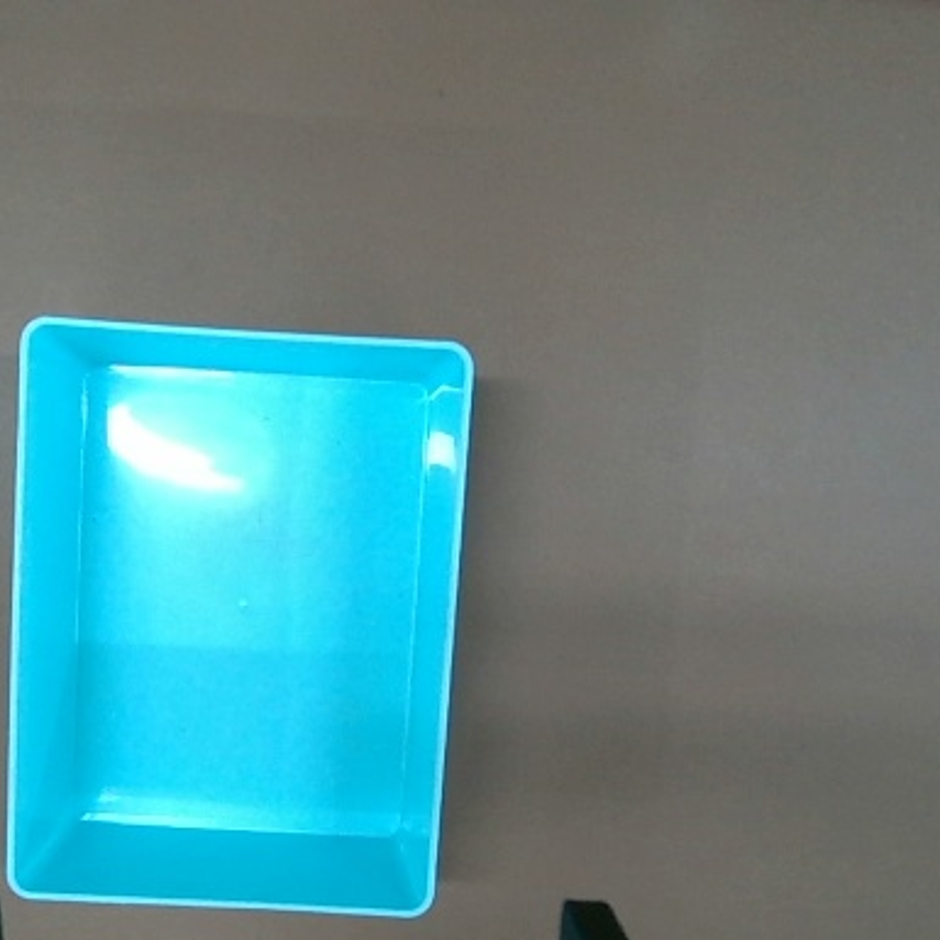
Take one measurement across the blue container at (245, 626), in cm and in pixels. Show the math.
True size ~ 24.6 cm
Edges: (13, 607), (454, 629)
Size in pixels = sqrt((454 - 13)**2 + (629 - 607)**2) = 442 px
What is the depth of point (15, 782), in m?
0.527
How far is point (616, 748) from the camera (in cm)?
63.6
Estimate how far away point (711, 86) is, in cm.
59.3
